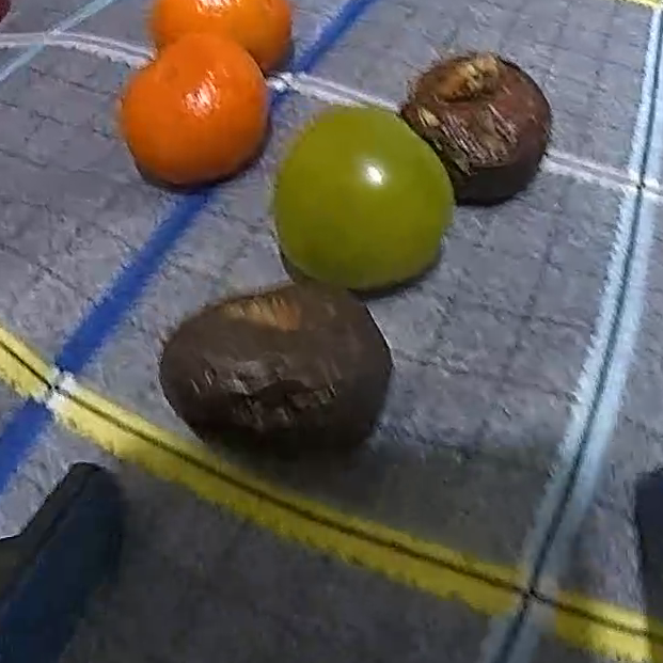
A gripper closing on the dark wrinkled fruit located at (287,366) needs an opening of about 3.8 centimeters.
From the look of it, the green fruit located at (364,198) is 12.0 centimeters from the camera.
The estimated distance from the dark wrinkled fruit located at (287,366) to the green fruit located at (364,198) is 3.7 centimeters.
